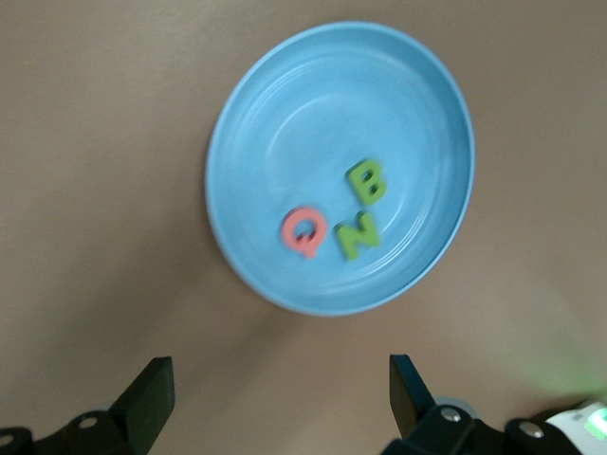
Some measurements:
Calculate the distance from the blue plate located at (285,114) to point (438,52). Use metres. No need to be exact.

About 0.13 metres.

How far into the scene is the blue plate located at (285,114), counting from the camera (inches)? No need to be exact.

It's roughly 10 inches from the lens.

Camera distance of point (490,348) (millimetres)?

Estimated at 376 millimetres.

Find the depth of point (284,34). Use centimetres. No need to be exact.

Depth: 23 centimetres.

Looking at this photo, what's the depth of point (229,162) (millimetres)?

Looks like 235 millimetres.

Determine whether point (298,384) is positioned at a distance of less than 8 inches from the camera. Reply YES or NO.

NO

